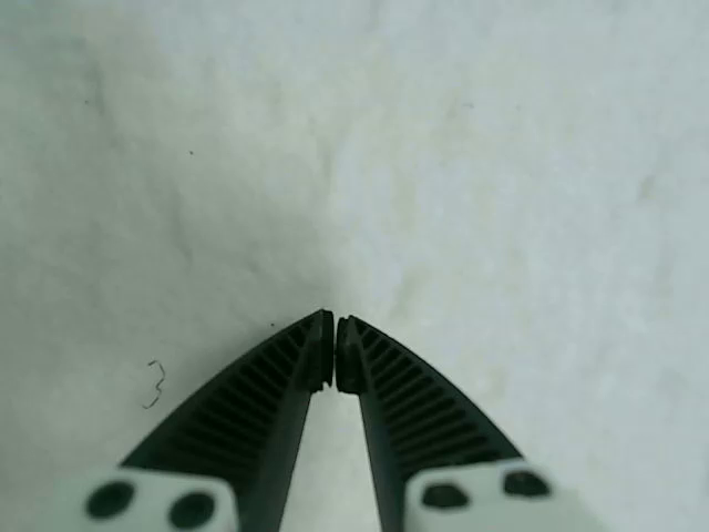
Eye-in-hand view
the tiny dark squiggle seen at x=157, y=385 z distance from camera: 13.5 cm
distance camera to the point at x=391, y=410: 9.5 cm
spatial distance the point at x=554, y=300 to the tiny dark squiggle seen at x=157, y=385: 11.2 cm
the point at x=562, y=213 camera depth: 14.0 cm
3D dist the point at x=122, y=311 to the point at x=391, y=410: 8.0 cm
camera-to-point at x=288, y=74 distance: 13.2 cm
